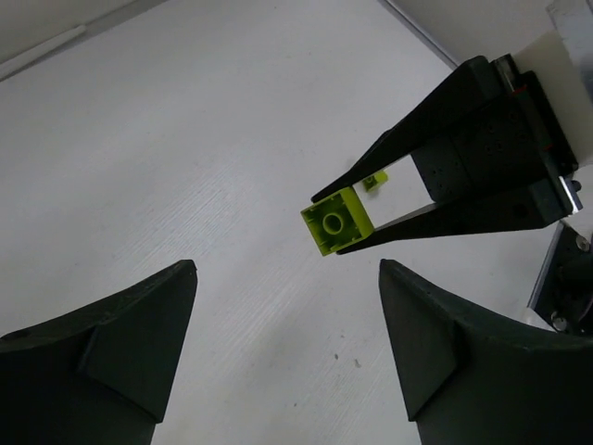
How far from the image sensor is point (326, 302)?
44.1 cm

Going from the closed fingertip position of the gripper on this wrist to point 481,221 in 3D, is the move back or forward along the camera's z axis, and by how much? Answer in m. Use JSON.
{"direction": "forward", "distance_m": 0.033}

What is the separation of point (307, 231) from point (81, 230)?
25.5 centimetres

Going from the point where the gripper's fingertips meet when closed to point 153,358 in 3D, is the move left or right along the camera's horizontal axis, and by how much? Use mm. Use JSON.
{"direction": "left", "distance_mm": 38}

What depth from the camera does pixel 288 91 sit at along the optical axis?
533mm

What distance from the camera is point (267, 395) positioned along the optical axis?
0.383 metres

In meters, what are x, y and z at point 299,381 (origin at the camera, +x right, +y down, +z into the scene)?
(0.001, 0.170, 0.400)

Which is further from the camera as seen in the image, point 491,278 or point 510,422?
point 491,278

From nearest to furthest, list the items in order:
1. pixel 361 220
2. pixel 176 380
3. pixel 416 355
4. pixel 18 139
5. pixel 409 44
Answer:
pixel 416 355 → pixel 361 220 → pixel 176 380 → pixel 18 139 → pixel 409 44

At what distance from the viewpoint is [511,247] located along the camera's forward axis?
578 millimetres

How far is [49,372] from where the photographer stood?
65mm

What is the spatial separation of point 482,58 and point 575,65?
35 millimetres

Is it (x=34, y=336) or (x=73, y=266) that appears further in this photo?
(x=73, y=266)

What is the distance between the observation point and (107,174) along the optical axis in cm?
40.5

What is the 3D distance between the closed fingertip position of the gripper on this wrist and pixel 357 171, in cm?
9.1

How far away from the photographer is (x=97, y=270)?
0.369m

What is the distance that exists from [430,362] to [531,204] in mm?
106

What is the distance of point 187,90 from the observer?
0.477m

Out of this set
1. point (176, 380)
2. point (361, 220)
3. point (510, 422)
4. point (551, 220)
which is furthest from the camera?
point (176, 380)

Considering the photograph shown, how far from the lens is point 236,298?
0.407 m

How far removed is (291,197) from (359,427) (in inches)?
11.15

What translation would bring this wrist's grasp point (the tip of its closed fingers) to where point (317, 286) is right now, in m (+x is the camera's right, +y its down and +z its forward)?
(0.028, 0.055, 0.295)

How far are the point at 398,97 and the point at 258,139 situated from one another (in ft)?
0.892

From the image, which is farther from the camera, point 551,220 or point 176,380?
point 176,380

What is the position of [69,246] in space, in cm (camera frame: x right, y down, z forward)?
(-23.6, 1.9, 36.8)

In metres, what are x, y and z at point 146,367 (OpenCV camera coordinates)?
(-0.044, 0.041, 0.105)

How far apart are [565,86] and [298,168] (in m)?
0.363
